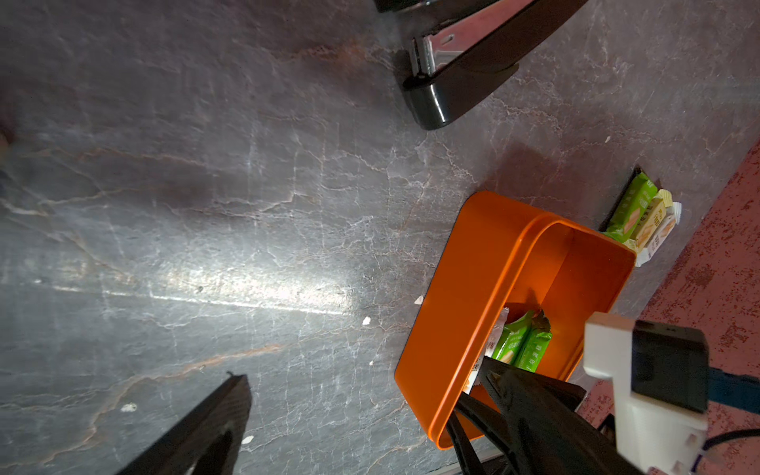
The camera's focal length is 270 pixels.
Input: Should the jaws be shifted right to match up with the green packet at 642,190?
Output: Yes.
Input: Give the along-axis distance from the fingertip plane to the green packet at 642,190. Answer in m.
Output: The green packet at 642,190 is 0.235 m ahead.
